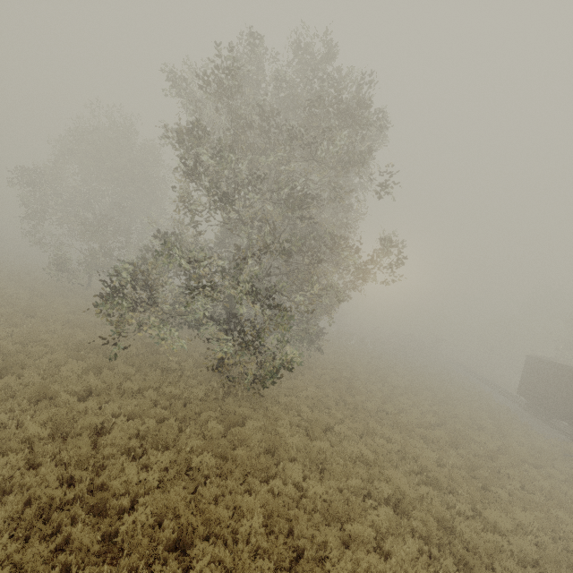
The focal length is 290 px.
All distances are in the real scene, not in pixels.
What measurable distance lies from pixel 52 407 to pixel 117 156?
953 inches

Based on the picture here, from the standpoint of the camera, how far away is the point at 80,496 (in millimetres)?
6043

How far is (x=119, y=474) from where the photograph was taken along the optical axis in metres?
6.76

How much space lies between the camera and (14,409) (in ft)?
26.5

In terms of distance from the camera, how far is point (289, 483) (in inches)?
316

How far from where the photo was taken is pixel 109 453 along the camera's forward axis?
7.37 meters

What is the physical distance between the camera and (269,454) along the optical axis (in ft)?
31.0

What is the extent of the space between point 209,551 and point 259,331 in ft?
23.5

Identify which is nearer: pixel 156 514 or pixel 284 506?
pixel 156 514

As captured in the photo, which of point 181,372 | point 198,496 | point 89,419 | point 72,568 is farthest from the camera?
point 181,372

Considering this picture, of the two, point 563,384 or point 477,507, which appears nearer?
point 477,507

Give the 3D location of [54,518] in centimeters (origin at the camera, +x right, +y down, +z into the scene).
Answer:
(-434, 434, 535)

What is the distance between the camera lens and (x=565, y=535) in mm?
8914

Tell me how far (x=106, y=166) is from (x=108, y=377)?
65.4 ft

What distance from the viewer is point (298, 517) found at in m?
6.72

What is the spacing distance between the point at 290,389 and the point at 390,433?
16.6 feet

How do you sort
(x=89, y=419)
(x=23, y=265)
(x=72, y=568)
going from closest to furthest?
(x=72, y=568) → (x=89, y=419) → (x=23, y=265)

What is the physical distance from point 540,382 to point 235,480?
87.5ft

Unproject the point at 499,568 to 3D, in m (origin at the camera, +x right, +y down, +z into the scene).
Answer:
(5.09, 6.74, 6.86)

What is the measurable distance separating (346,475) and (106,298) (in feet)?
33.1

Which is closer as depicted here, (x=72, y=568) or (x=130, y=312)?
(x=72, y=568)
